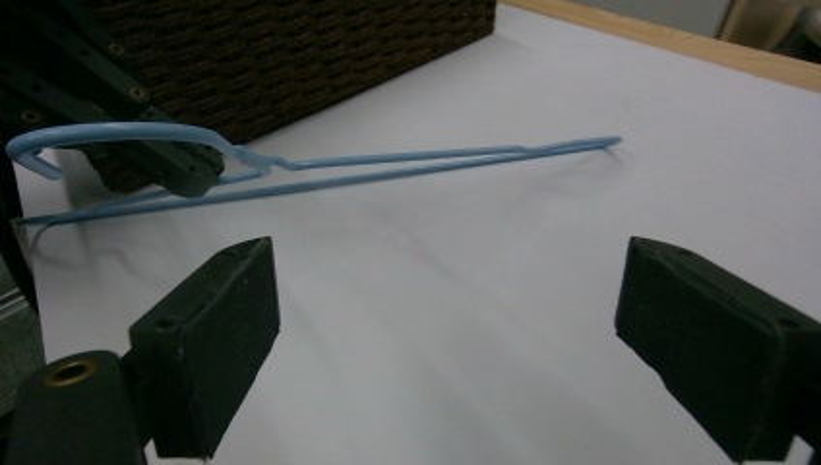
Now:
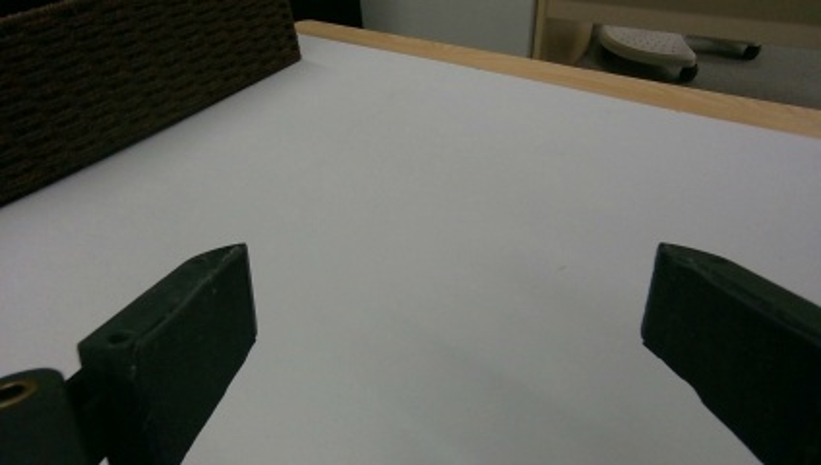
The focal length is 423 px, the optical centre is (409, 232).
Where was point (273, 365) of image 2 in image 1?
out of view
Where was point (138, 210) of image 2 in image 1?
[310, 213]
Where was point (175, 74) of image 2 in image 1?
[360, 41]
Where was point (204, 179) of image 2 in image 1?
[387, 184]
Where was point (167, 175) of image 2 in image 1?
[342, 169]
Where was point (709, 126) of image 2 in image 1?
out of view
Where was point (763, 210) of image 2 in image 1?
out of view
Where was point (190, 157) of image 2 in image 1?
[368, 149]
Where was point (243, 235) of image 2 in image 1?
[447, 284]
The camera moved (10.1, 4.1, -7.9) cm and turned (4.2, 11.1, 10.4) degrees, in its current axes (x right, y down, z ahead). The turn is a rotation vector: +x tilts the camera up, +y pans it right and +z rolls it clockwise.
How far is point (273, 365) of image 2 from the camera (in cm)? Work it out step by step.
In image 1: out of view, so can't triangulate
Estimated depth ~ 22.1 cm
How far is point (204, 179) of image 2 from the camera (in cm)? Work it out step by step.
In image 1: (387, 184)
Lens distortion: small
Without the rotation = (387, 184) rotated by (-4.2, -11.1, -10.4) degrees = (298, 227)
Parallax in x = 298 - 204 = 94 px
Pixels from centre = 298 - 409 = -111 px
Depth = (focal length * move right - pixels from centre * move ahead) / parallax = (423 * 10.1 - (-111) * (-7.9)) / 94 = (4272.3 - 876.9) / 94 = 3395.4 / 94 = 36.1 cm
